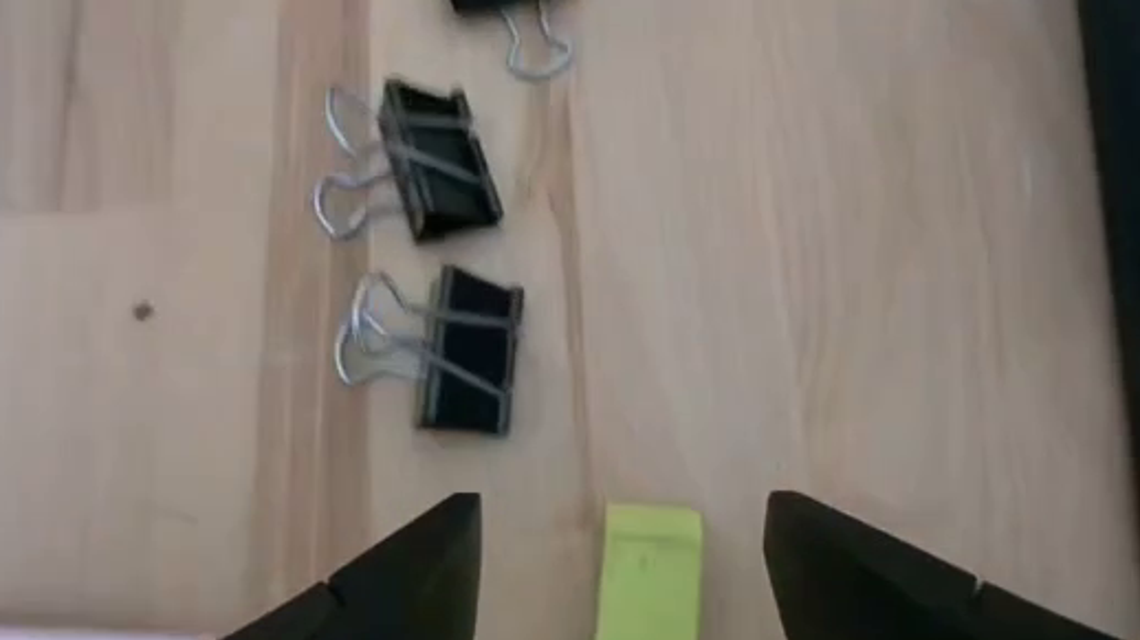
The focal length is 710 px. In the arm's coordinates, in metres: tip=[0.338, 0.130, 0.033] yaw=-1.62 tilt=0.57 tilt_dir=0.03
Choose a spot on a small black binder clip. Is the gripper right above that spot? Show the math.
Small black binder clip: pixel (542, 75)
Spot straight below the gripper: (613, 529)
Error right in the image ≈ -0.015 m
Error up in the image ≈ 0.107 m
Image right, in the arm's axes = (cos(yaw), sin(yaw)) = (cos(-1.62), sin(-1.62)) = (-0.049, -0.999)
Image up, in the arm's axes = (-sin(yaw), cos(yaw)) = (0.999, -0.049)
Move = error right · image right + error up · image up = -0.015 · (-0.049, -0.999) + 0.107 · (0.999, -0.049) = (0.108, 0.010) m
Goal = tip + move = (0.338, 0.130) + (0.108, 0.010) = (0.446, 0.140) m
Length of the move = √(0.108² + 0.010²) = 0.108 m
Lined up (within 0.02 m)? 0.108 ≥ 0.02, so no
